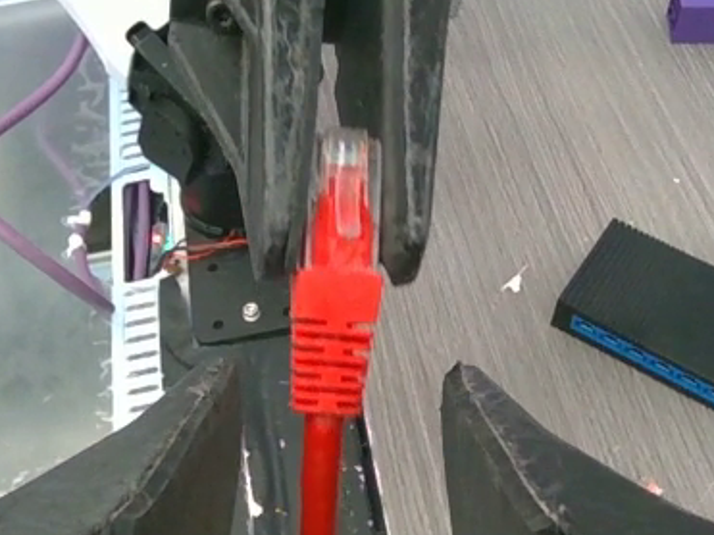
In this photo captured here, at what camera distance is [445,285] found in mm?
482

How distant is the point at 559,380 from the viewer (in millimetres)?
442

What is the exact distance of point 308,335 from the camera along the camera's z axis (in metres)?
0.123

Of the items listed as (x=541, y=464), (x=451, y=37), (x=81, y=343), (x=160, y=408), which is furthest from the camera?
(x=451, y=37)

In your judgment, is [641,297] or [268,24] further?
[641,297]

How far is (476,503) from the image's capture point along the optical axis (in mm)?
104

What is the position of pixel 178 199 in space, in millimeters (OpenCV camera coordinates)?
(-114, -43, 532)

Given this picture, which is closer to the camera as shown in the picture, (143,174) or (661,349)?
(661,349)

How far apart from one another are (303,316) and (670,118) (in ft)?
1.580

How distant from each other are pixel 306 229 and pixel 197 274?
0.374 meters

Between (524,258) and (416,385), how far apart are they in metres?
0.103

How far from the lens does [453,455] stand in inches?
5.03

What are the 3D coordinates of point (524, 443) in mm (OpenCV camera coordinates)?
(21, 22, 102)

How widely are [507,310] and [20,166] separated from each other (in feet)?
1.109

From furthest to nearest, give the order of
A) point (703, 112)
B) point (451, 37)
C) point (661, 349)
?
1. point (451, 37)
2. point (703, 112)
3. point (661, 349)

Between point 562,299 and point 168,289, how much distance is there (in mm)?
226

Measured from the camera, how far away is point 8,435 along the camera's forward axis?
0.449m

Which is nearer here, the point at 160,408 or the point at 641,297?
the point at 160,408

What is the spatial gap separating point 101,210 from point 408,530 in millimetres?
281

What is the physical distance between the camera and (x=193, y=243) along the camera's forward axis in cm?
50.0

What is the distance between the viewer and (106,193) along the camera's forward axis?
1.772ft

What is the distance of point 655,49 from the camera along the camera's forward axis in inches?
22.76

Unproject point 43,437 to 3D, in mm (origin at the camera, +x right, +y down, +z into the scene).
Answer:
(-169, 92, 446)
